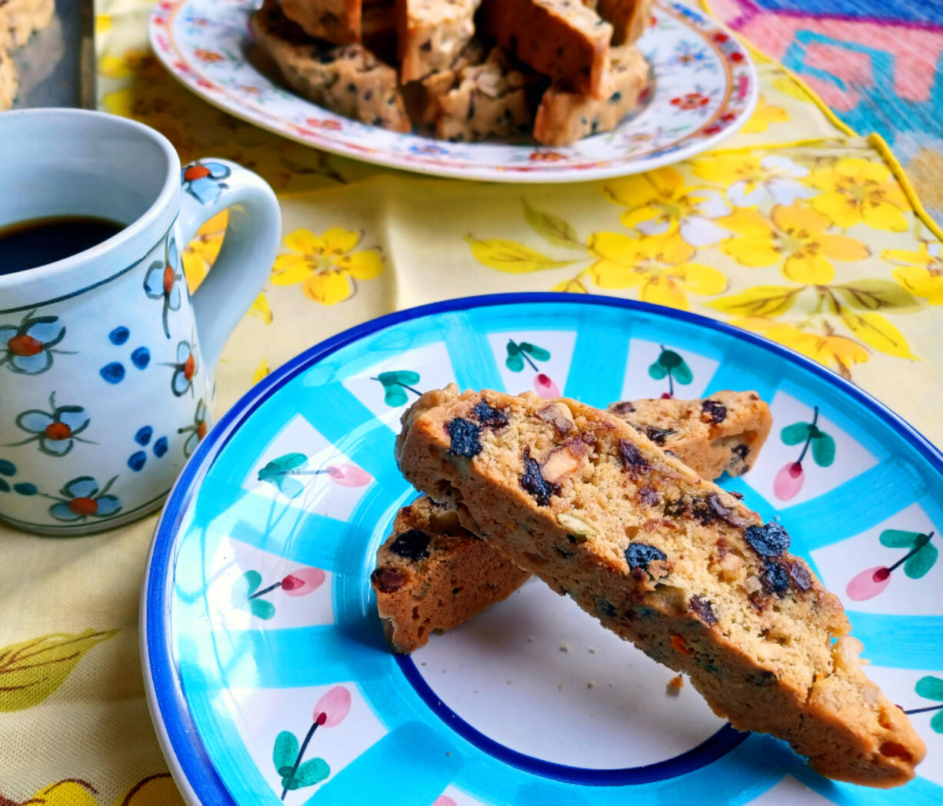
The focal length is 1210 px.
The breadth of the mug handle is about 2.7 cm.
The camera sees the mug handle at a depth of 34.5 cm.
